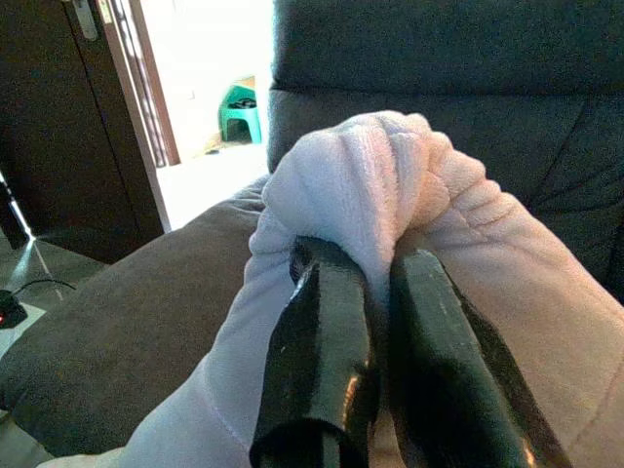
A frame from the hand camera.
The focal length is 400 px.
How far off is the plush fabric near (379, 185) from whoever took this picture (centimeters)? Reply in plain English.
It's 8.3 centimetres away.

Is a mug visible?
No.

